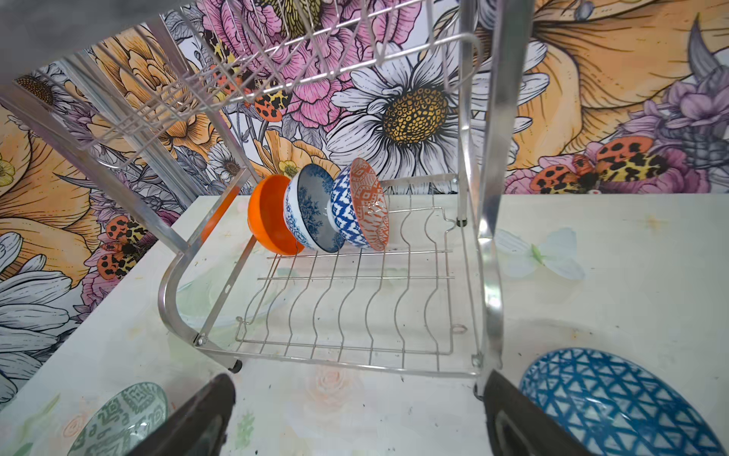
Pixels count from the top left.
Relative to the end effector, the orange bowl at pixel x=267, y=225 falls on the left.
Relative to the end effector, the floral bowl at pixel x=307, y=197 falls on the left.
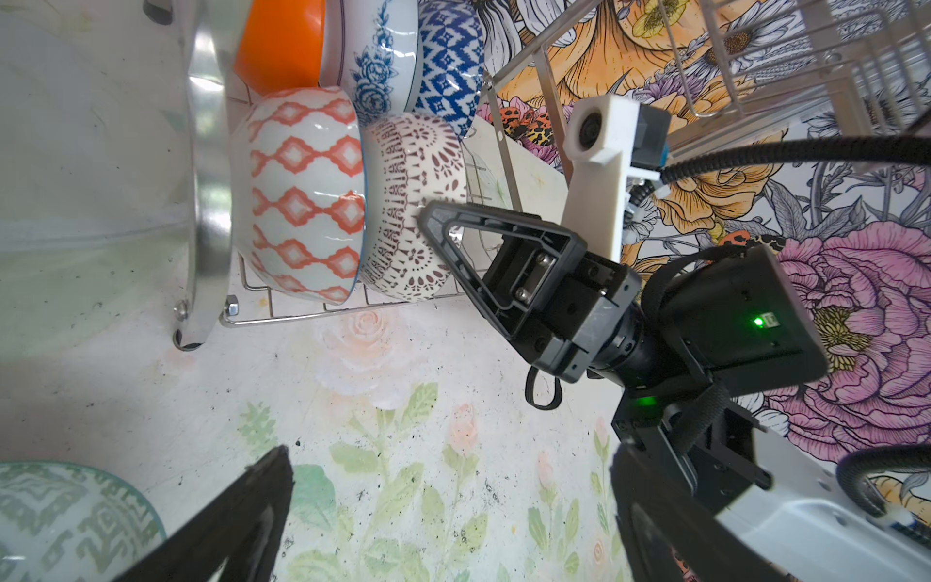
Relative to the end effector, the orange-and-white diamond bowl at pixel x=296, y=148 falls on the left.
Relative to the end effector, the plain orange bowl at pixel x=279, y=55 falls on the left.
